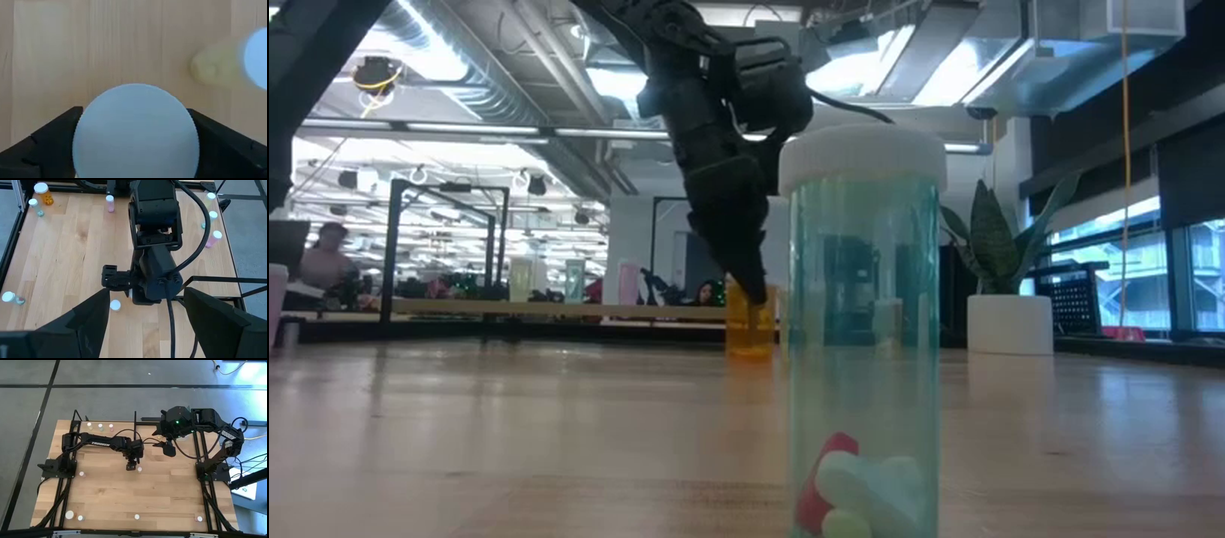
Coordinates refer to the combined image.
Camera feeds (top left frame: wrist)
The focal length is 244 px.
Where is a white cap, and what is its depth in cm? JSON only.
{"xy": [136, 143], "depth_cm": 8.2}
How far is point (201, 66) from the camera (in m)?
0.14
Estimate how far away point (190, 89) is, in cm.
15.7
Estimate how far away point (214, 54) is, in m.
0.12
